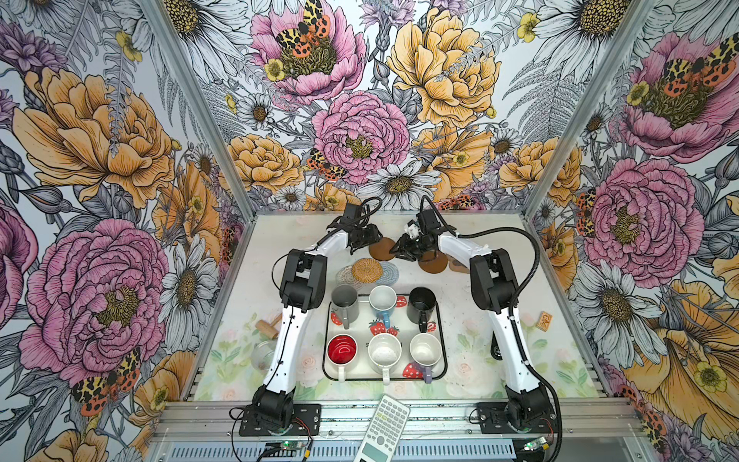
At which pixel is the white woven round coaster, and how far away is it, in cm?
(343, 276), 103.2 cm
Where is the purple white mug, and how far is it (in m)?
(425, 349), 0.862 m
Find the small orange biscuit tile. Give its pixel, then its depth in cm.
(544, 320), 92.1 cm
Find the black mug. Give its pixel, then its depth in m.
(421, 303), 0.950 m
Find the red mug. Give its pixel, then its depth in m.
(341, 349), 0.845 m
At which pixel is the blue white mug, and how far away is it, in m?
(382, 298), 0.913 m
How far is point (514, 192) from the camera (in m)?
1.225
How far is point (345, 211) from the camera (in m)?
0.944
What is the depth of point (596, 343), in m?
0.900
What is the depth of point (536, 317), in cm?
94.2
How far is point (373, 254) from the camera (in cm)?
110.2
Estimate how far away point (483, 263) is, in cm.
66.9
